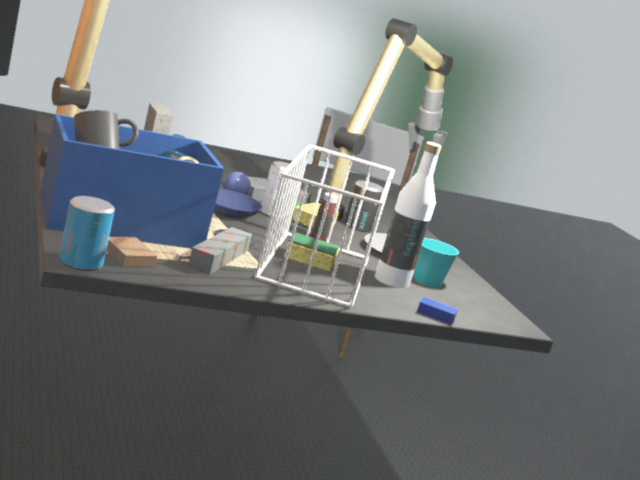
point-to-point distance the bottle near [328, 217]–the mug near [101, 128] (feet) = 2
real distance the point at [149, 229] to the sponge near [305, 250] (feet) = 1
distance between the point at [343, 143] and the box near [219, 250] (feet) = 2
